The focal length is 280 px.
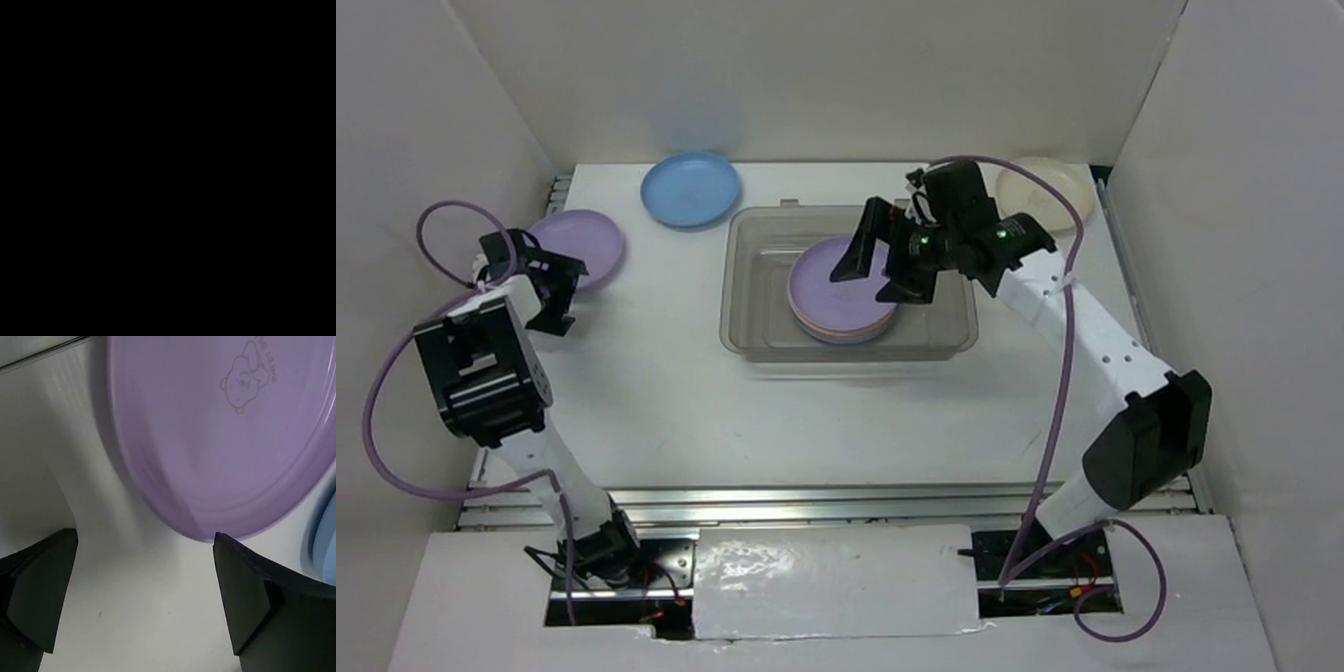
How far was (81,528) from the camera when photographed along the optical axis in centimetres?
14.8

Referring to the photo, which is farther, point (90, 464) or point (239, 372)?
point (239, 372)

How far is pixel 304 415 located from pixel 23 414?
18.8cm

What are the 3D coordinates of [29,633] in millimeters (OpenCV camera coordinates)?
(-49, 46, 93)

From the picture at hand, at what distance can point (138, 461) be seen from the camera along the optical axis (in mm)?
138

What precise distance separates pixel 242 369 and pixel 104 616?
0.180 metres

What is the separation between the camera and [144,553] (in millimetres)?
182

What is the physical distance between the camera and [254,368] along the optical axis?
6.67 inches

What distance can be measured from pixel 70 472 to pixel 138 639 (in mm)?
150

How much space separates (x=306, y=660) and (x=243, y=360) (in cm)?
15.6

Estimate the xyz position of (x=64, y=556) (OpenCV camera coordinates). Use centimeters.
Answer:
(-5.0, 2.5, 12.8)

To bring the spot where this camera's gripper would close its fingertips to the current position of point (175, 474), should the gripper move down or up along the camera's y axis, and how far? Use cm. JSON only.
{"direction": "up", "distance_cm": 3.5}

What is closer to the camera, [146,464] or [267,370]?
[146,464]

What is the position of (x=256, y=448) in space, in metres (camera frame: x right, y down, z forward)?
(0.062, -0.039, 0.196)

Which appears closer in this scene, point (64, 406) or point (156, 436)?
point (64, 406)

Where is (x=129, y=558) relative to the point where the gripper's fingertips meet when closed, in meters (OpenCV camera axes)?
(-0.011, 0.017, 0.028)

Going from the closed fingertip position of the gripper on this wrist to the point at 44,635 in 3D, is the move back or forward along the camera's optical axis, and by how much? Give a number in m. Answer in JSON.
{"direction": "back", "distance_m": 0.042}

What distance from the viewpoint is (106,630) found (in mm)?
192

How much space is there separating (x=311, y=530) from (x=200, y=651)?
172 mm

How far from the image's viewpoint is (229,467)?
18.7 cm

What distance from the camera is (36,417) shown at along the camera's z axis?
0.379ft

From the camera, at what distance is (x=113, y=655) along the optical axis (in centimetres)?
20.6

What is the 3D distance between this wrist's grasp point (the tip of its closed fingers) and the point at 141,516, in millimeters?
22

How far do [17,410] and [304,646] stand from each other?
0.127m

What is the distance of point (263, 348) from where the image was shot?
6.56 inches

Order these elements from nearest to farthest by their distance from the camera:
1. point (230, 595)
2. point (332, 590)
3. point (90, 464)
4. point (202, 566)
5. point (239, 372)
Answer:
point (332, 590)
point (230, 595)
point (90, 464)
point (239, 372)
point (202, 566)

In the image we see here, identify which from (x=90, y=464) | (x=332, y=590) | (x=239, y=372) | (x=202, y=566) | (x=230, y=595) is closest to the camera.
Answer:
(x=332, y=590)
